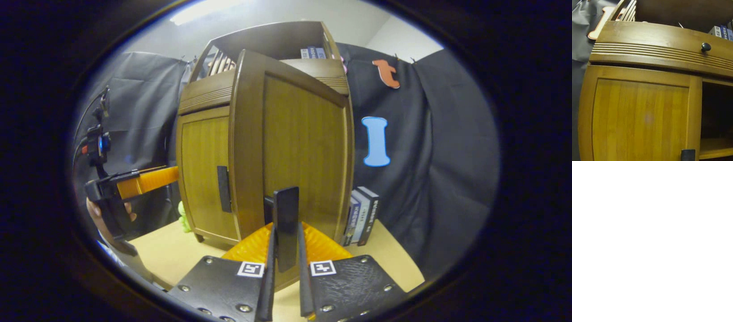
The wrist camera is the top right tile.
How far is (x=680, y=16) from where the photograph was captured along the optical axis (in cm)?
73.6

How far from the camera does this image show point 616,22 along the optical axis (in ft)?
1.199

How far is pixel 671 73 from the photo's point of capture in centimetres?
32.1

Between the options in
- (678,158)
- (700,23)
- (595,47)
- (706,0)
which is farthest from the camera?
(700,23)

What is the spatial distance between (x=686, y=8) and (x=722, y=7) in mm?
195

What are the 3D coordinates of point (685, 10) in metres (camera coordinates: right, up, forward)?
(0.155, 0.463, 0.678)

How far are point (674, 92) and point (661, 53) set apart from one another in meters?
0.115

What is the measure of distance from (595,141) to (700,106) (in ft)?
0.851

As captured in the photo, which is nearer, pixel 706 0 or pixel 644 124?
pixel 644 124

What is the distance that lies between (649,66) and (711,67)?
0.158 m

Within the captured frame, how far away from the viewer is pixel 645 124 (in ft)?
0.924

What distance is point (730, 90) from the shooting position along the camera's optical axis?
15.26 inches

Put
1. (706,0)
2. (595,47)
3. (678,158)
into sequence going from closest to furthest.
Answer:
(678,158) → (595,47) → (706,0)

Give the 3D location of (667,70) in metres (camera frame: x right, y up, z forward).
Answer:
(0.035, 0.028, 0.330)

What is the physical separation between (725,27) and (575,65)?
845mm

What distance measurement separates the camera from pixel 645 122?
11.15 inches

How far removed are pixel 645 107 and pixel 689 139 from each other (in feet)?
0.427

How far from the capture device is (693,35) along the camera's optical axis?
37.0 centimetres

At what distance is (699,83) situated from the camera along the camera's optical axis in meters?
0.322

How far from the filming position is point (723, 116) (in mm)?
630

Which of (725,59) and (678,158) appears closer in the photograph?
(678,158)

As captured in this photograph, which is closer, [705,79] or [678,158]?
[678,158]

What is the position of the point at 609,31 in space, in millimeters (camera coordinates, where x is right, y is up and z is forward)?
(-124, 154, 348)
